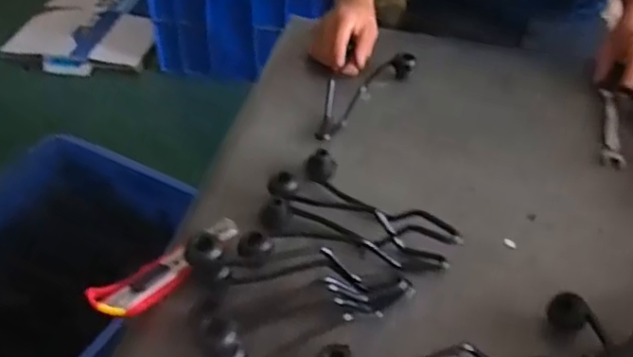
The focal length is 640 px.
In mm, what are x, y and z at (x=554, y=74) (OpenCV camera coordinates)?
(321, -140, 865)

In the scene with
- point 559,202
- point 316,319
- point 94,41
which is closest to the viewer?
point 316,319

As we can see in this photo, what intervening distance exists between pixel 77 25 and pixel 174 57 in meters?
0.402

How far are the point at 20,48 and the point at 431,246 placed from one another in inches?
76.12

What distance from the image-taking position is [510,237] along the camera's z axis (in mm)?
663

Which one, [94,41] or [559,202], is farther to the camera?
[94,41]

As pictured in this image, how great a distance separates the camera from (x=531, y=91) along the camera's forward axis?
84.2cm

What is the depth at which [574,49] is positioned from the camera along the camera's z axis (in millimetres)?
1019

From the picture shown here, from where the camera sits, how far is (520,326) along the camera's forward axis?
582 mm

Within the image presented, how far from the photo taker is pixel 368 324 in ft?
1.870

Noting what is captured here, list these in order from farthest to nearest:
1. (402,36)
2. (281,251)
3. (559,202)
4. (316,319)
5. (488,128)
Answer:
(402,36) → (488,128) → (559,202) → (281,251) → (316,319)

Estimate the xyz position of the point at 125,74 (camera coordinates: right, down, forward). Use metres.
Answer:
(-0.679, -0.370, 2.242)

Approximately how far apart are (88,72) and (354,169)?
1.683m

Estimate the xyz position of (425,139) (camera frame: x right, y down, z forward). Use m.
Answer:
(0.131, -0.047, 0.772)

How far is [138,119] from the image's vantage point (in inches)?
90.92

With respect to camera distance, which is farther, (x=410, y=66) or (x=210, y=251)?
(x=410, y=66)

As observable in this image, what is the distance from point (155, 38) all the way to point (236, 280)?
163.5cm

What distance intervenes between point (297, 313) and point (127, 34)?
72.49 inches

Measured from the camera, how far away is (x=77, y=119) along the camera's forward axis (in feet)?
7.054

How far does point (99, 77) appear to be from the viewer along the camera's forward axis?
217.4cm

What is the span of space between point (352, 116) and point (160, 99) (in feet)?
5.549

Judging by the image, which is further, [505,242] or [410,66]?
[410,66]

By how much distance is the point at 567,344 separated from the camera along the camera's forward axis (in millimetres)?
571
